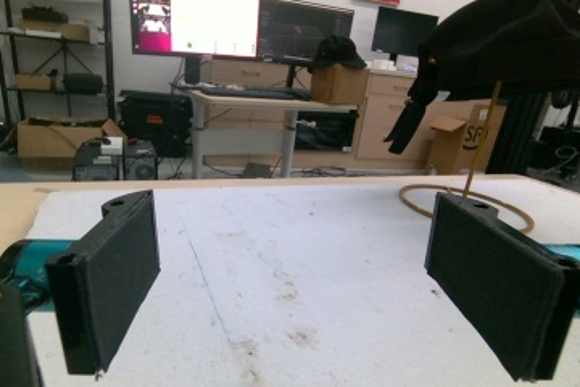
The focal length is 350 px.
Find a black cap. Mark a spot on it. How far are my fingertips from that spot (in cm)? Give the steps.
Where the fingertips would meet: pixel (289, 212), depth ≈ 11.2 cm
Black cap: pixel (337, 52), depth ≈ 162.0 cm
Ahead = object depth - fingertip depth = 162.0 - 11.2 = 150.8 cm
Right of the fingertips ≈ 36.7 cm
Down from the fingertips ≈ -65.6 cm
Distance = √(ahead² + right² + down²) = √(150.8² + 36.7² + (-65.6)²) = 168.5 cm
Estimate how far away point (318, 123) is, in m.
2.87
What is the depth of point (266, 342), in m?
0.20
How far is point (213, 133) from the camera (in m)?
1.89
